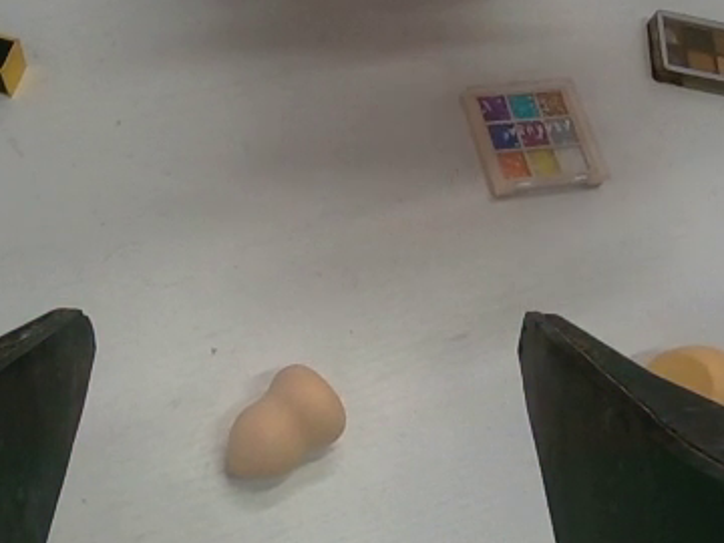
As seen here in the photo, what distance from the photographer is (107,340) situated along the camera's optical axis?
373 mm

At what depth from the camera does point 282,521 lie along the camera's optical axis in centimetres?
35.7

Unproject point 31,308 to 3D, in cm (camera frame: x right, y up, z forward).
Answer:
(-15.8, -1.8, 37.0)

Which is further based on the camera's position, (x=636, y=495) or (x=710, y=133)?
(x=710, y=133)

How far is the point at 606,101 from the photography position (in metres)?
0.495

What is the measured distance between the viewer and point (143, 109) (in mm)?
425

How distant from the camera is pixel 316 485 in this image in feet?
1.205

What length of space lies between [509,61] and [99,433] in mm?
324

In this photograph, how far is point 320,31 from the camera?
47.1 centimetres

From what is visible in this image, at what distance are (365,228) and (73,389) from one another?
0.292 meters

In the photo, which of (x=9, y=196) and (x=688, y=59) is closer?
(x=9, y=196)

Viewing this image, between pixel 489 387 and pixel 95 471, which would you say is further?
pixel 489 387

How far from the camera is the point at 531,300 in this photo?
1.406ft

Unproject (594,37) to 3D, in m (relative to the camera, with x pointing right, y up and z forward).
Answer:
(0.152, 0.153, 0.515)

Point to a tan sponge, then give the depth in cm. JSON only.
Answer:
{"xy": [288, 423], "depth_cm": 34.2}

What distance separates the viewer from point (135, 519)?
34.5 cm

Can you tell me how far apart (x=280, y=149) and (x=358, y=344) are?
4.63 inches

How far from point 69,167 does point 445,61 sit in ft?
0.755
